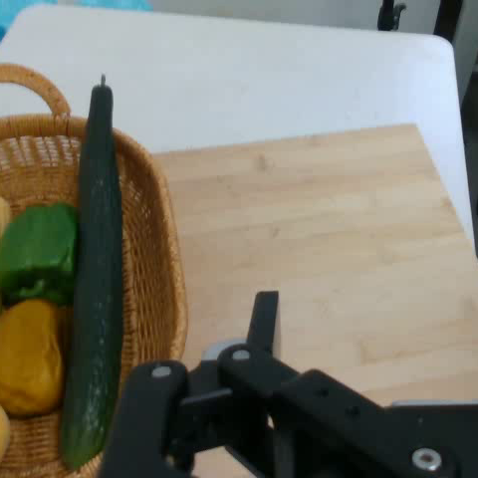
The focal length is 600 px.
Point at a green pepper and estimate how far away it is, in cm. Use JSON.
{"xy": [35, 261], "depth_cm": 49.0}
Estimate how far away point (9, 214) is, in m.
0.55
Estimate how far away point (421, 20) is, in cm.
129.4
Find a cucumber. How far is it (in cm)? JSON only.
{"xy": [92, 383], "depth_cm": 45.0}
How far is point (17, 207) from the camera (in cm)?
59.7
